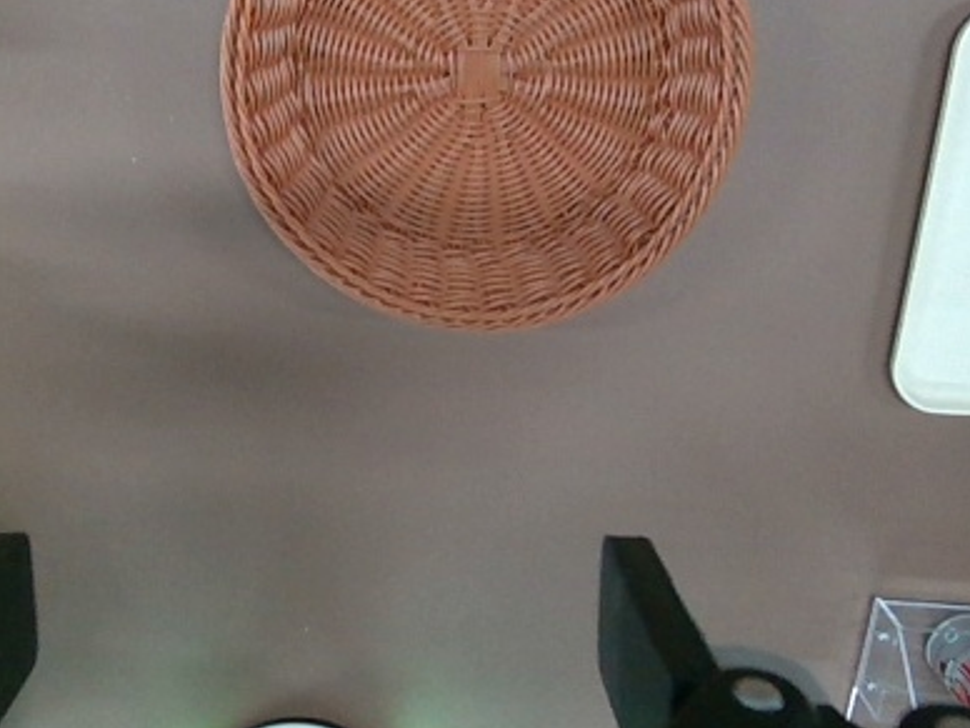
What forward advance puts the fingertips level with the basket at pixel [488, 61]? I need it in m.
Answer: About 0.436 meters
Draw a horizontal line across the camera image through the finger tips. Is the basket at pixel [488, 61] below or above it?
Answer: Above
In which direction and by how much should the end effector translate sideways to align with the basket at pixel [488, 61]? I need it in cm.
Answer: Right: 6.9 centimeters
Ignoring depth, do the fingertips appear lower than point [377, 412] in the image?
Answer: Yes
